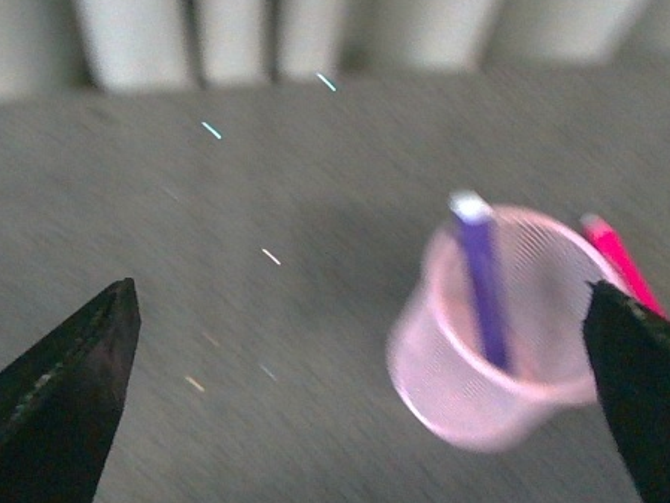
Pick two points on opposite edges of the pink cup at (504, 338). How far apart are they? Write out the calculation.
True size ≈ 12.7 cm
Edge pixels: (459, 447), (554, 219)
Size in pixels = √((554 - 459)² + (447 - 219)²) = 247 px
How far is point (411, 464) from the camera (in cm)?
30.1
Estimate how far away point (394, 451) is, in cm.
30.5
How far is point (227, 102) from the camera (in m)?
0.46
